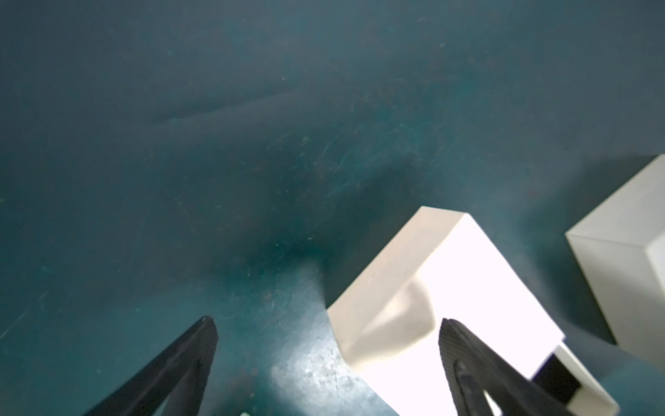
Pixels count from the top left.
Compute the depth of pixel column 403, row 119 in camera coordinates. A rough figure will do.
~129 millimetres
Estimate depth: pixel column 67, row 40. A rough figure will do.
~103 millimetres
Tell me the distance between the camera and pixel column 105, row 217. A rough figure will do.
~109 millimetres
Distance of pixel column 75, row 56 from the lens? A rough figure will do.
~104 millimetres
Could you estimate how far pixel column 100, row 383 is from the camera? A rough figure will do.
~113 millimetres
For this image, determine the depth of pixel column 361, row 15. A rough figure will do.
~123 millimetres
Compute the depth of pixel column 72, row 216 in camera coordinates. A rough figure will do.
~107 millimetres
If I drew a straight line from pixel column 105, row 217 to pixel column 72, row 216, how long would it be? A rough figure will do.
~13 millimetres
